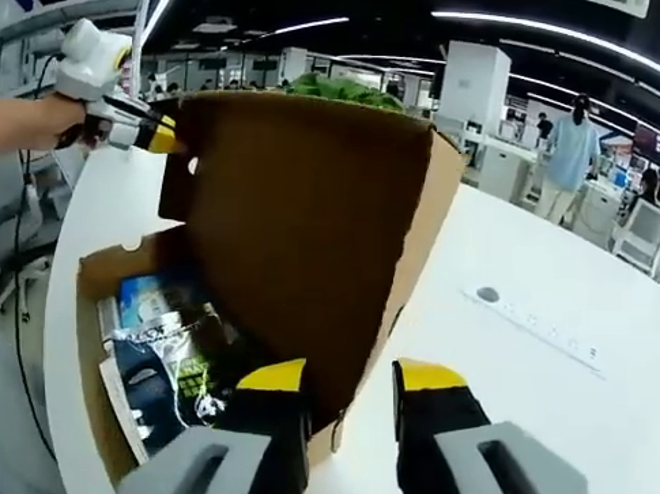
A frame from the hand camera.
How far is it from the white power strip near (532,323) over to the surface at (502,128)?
18.2 ft.
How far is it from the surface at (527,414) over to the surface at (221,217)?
1.3 ft.
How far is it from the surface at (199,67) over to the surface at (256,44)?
4.6 ft.
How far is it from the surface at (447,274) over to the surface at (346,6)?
17.1 ft.
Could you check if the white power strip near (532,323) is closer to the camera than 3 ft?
Yep.
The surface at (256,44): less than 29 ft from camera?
Yep.
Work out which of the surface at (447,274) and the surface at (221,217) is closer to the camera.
The surface at (221,217).
